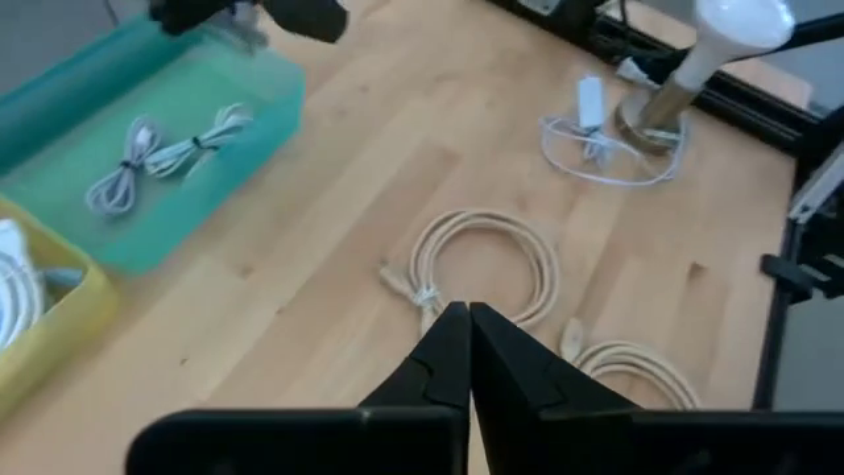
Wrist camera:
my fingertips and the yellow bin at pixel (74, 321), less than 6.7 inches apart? no
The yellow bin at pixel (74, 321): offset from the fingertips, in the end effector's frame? left by 10.9 inches, then down by 4.4 inches, then forward by 7.2 inches
